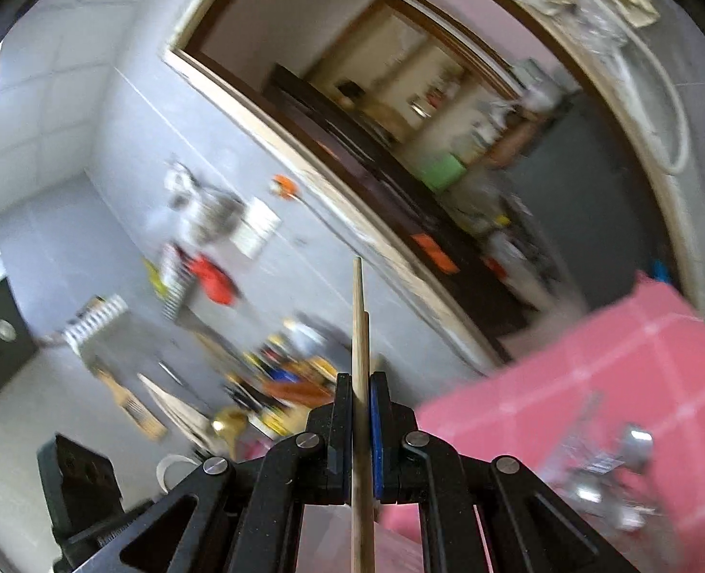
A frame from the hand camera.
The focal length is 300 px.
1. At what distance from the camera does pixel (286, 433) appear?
Around 82.0 cm.
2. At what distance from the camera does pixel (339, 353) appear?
Around 80.6 cm.
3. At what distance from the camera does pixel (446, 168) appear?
Around 158.3 cm.
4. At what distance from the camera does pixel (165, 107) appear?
Around 69.1 cm.
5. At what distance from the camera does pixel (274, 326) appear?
Around 94.0 cm.
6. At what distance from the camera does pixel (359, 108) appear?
Around 167.6 cm.
